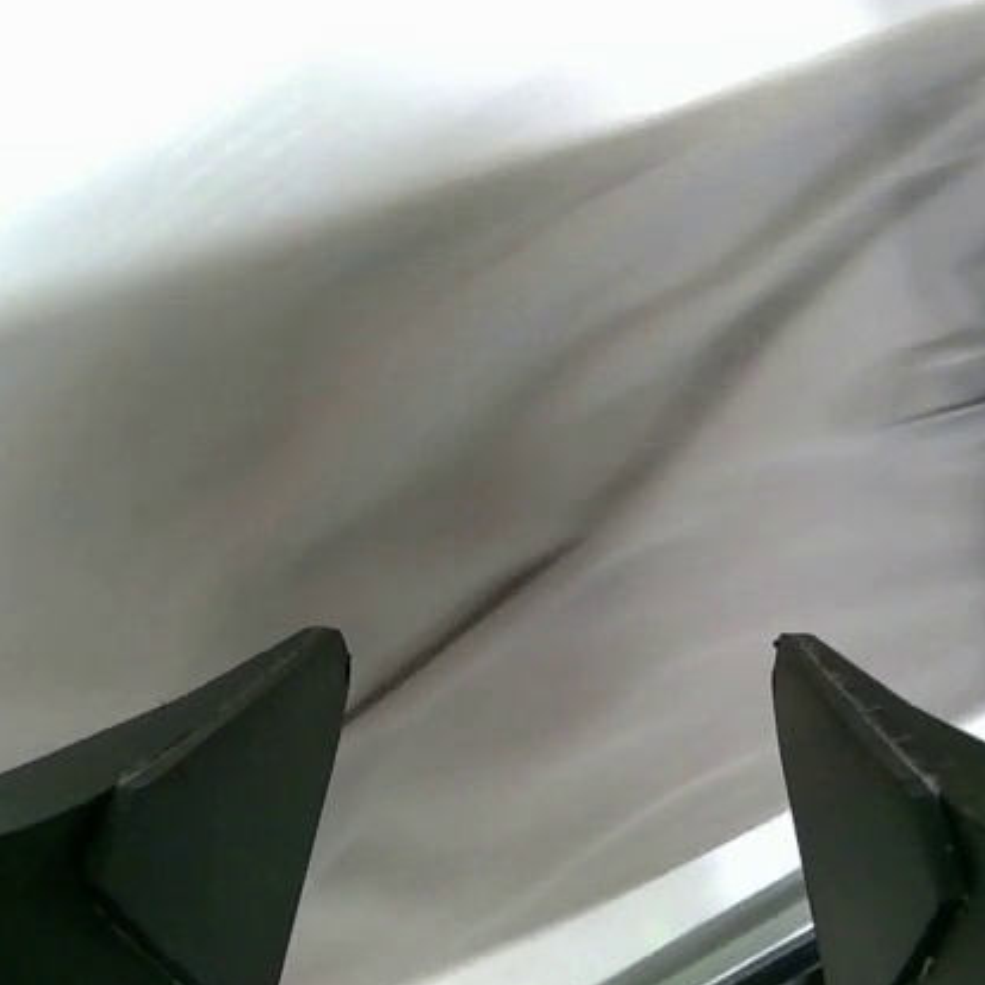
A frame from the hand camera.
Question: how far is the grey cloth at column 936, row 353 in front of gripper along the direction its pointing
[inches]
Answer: It's 3.5 inches.

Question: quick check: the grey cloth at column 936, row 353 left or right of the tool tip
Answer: Right, that's it.

